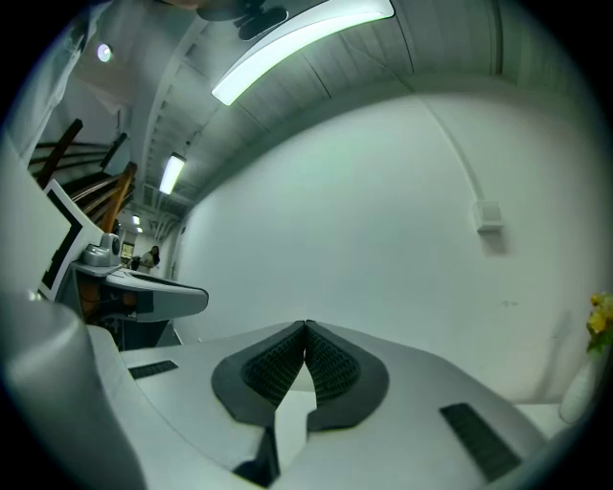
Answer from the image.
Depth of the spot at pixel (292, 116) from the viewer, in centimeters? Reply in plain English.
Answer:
The spot at pixel (292, 116) has a depth from the camera of 108.6 cm.
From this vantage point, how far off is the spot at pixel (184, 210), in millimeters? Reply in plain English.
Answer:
From where the picture was taken, the spot at pixel (184, 210) is about 2655 mm away.
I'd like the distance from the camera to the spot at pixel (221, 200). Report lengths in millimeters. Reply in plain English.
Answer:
Seen from the camera, the spot at pixel (221, 200) lies at a depth of 1348 mm.
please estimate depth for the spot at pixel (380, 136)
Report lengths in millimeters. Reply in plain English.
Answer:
The camera is separated from the spot at pixel (380, 136) by 548 mm.
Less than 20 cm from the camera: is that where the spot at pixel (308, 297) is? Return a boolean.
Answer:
false
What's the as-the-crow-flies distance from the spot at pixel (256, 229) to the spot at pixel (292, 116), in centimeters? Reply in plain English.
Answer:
Taking depth into account, the spot at pixel (256, 229) and the spot at pixel (292, 116) are 115.6 cm apart.
